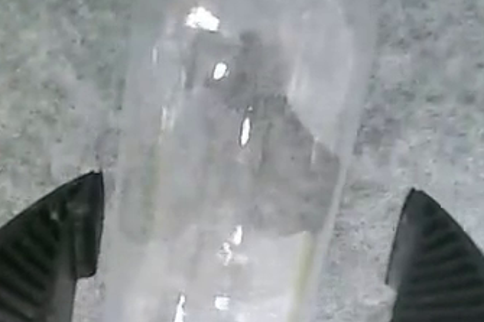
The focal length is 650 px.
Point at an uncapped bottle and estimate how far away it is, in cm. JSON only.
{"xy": [243, 65], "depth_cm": 13.4}
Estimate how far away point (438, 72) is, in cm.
14.3
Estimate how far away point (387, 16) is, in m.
0.138
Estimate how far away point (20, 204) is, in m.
0.151
